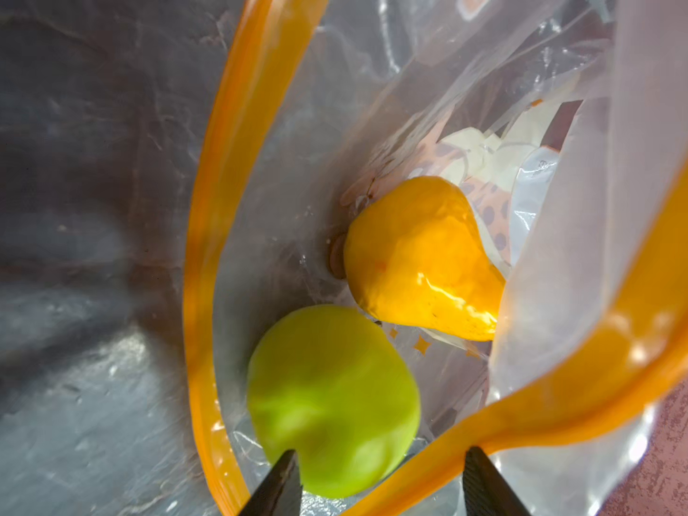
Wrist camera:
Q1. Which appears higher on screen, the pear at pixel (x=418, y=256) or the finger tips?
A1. the pear at pixel (x=418, y=256)

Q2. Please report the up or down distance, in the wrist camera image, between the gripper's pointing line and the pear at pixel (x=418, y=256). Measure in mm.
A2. up: 32 mm

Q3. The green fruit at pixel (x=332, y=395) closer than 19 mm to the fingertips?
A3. no

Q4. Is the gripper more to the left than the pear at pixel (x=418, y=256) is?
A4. yes

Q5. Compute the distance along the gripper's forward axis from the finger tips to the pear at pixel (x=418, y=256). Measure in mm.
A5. 73 mm

